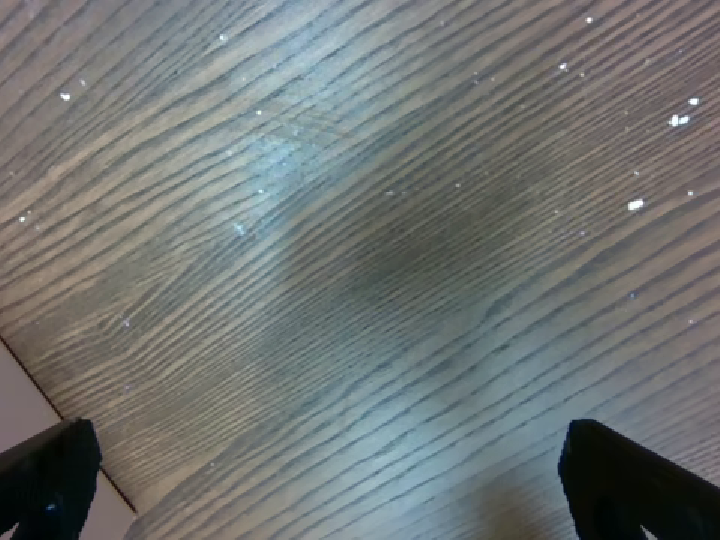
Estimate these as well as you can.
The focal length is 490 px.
1. Determine whether the surface at x=255, y=408 is located at a distance greater than 59 centimetres from the camera.
No
2. Looking at this photo, what's the depth of the surface at x=498, y=102? Roughly is fine.
21 centimetres
3. What's the depth to the surface at x=299, y=435? Roughly is fine.
26 centimetres
4. Q: distance between the surface at x=531, y=186 and the surface at x=255, y=408? Roughly is fine.
17 centimetres
5. the surface at x=531, y=186 further than 30 centimetres from cam
No
6. Estimate the distance between the camera and the surface at x=555, y=335. Roughly is fine.
24 centimetres
